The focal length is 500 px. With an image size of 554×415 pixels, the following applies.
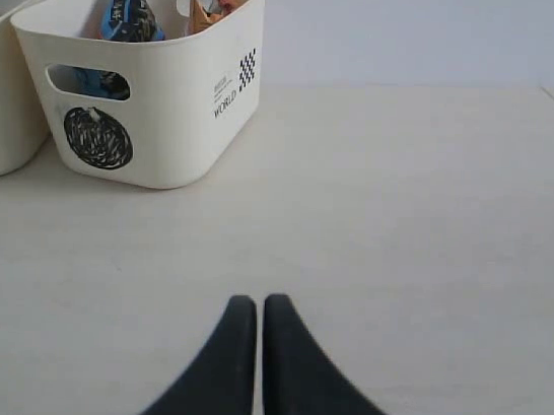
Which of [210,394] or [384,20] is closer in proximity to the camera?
[210,394]

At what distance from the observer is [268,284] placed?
1.215 feet

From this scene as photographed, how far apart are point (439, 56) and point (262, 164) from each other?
0.297 metres

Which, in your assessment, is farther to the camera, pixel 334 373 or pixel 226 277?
pixel 226 277

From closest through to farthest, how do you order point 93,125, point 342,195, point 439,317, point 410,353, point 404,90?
1. point 410,353
2. point 439,317
3. point 93,125
4. point 342,195
5. point 404,90

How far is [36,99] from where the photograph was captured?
19.11 inches

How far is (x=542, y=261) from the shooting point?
39.4cm

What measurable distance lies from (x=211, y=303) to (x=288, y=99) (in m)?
0.346

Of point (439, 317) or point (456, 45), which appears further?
point (456, 45)

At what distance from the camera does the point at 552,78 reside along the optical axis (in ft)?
2.143

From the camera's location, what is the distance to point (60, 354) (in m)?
0.320

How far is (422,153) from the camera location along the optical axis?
20.63 inches

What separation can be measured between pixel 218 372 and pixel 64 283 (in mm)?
325

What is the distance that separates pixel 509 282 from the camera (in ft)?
1.234

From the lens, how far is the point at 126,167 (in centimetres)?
45.2

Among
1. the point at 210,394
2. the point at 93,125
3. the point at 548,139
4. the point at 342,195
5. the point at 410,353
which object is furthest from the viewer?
the point at 548,139

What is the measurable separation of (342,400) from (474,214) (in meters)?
0.400

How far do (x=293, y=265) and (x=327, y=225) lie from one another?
5.8 cm

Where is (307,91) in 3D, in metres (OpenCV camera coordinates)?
(0.040, -0.151, 0.649)

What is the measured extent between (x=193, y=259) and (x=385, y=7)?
15.81 inches

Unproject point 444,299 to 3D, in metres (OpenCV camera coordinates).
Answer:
(0.119, 0.066, 0.362)

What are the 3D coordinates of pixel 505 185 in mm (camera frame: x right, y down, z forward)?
(215, -21, 478)

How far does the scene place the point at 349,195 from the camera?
46.3 centimetres
